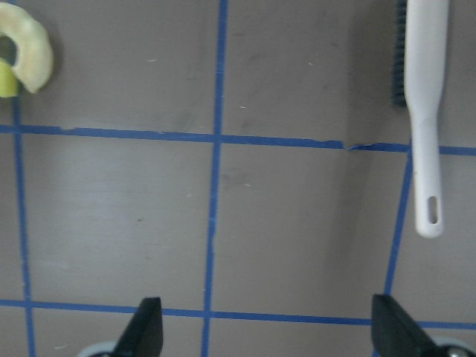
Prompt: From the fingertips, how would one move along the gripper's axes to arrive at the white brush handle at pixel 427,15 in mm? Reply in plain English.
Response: From the current fingertip position, the white brush handle at pixel 427,15 is reached by moving 169mm right, 199mm up and 197mm forward.

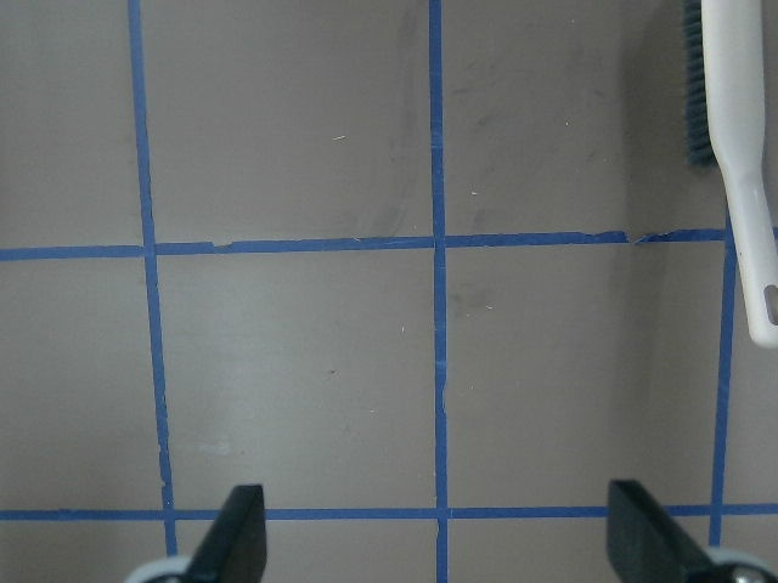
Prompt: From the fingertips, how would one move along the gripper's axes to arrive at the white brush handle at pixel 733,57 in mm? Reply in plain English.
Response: From the current fingertip position, the white brush handle at pixel 733,57 is reached by moving 222mm right, 196mm up and 252mm forward.

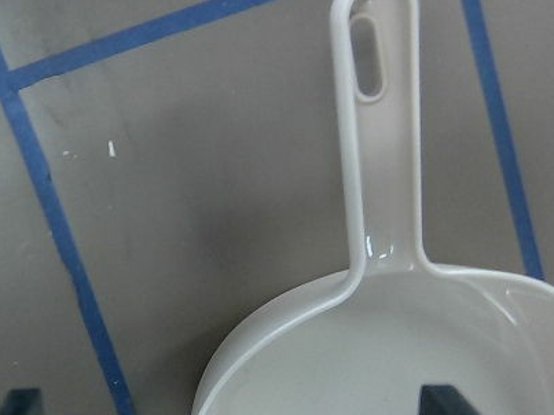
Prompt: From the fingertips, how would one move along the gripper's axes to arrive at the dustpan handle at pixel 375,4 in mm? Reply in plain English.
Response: From the current fingertip position, the dustpan handle at pixel 375,4 is reached by moving 59mm right, 107mm up and 111mm forward.

